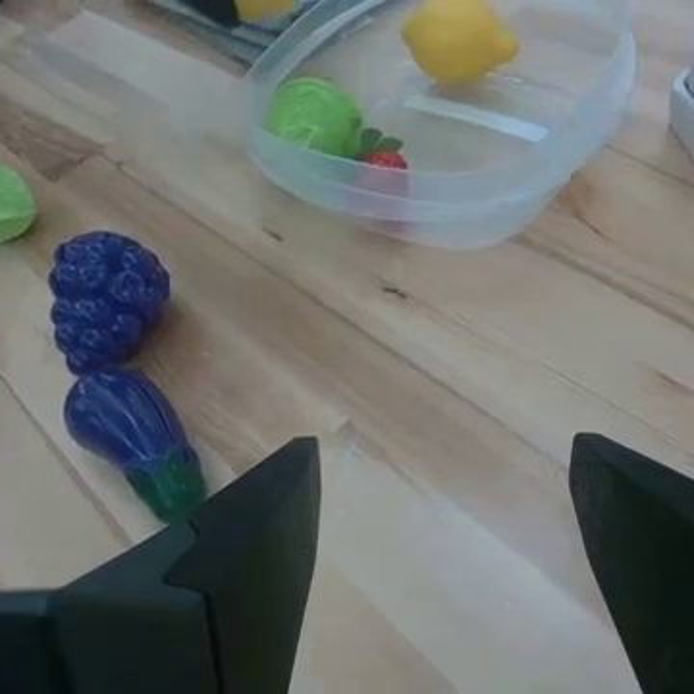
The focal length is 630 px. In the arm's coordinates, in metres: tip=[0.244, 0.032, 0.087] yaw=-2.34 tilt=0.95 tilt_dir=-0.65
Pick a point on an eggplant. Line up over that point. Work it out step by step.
Eggplant: pixel (122, 421)
Where the gripper would land: (476, 597)
Offset right in the picture ≈ -0.126 m
Offset up in the picture ≈ 0.061 m
Picture right, in the arm's axes = (cos(yaw), sin(yaw)) = (cos(-2.34), sin(-2.34)) = (-0.696, -0.718)
Picture up, in the arm's axes = (-sin(yaw), cos(yaw)) = (0.718, -0.696)
Move = offset right × picture right + offset up × picture up = -0.126 × (-0.696, -0.718) + 0.061 × (0.718, -0.696) = (0.131, 0.048) m
Goal = tip + move = (0.244, 0.032) + (0.131, 0.048) = (0.375, 0.080) m
Distance to move = √(0.131² + 0.048²) = 0.140 m
Lined up before moving (within 0.02 m)? 0.140 ≥ 0.02, so no
